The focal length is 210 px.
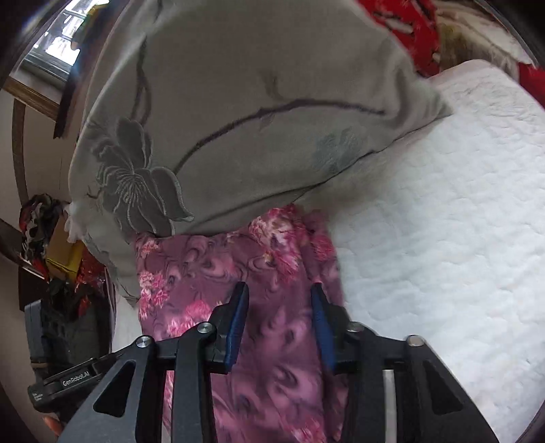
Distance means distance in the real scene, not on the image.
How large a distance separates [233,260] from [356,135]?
0.134 metres

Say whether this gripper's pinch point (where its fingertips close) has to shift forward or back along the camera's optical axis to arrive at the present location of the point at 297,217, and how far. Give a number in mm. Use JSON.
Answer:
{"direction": "forward", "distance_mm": 35}

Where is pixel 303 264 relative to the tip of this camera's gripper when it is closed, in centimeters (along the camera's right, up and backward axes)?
(1.7, 1.4, -0.8)

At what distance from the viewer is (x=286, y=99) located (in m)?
0.121

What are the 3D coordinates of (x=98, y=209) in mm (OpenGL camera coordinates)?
(-269, 32, -232)

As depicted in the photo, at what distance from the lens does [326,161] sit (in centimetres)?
15.7

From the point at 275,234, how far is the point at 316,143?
7.4 cm

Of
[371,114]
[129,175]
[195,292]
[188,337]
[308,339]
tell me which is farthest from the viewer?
[129,175]

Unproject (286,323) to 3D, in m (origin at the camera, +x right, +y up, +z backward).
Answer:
(0.006, -0.054, -0.112)

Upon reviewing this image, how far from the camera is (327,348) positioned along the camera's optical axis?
0.239 ft

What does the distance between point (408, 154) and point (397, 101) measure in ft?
0.147

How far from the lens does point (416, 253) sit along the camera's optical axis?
0.112 m

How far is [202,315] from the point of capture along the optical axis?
0.137 meters

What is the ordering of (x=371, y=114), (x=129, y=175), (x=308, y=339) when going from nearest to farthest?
(x=308, y=339)
(x=371, y=114)
(x=129, y=175)

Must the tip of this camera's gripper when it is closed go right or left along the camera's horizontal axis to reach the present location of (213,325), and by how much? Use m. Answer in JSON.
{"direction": "left", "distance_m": 0.027}

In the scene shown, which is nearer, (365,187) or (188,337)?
(188,337)

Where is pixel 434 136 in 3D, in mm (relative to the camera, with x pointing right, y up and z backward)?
(132, 78, -124)

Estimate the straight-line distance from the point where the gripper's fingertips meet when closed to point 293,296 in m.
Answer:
0.012

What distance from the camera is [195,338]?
68 mm

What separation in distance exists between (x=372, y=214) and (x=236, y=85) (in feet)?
0.438

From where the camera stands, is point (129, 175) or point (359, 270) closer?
point (359, 270)

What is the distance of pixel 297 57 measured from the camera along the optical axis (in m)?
0.099

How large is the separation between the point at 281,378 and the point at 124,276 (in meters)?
0.375

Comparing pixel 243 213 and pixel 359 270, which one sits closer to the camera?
pixel 359 270

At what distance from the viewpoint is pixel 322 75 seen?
10.7 cm

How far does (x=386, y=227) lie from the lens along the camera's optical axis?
0.132 metres

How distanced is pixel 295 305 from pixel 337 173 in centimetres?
11.3
